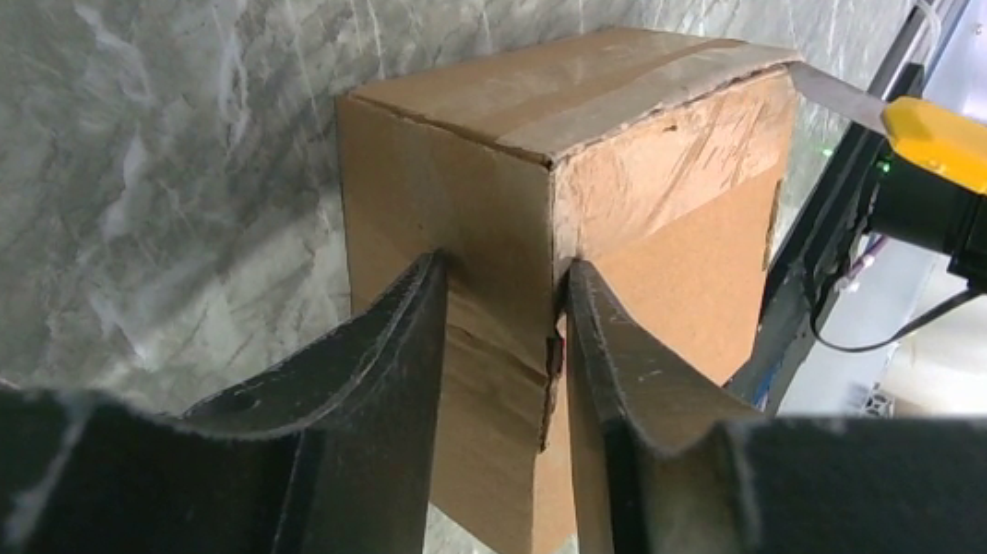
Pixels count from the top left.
> Given the blade at 818,85 and the box at 624,150, which one is closer to the end-effector's fingertips?
[1] the box
[2] the blade
1
> If the robot picked up the blade at 818,85, would it need to carry it left or right to reach the yellow utility knife at 982,159?
[1] left
[2] right
2
> Does a 0.62 inches forward stroke of the gripper leave the fingertips short of the yellow utility knife at 982,159?
[1] Yes
[2] No
1
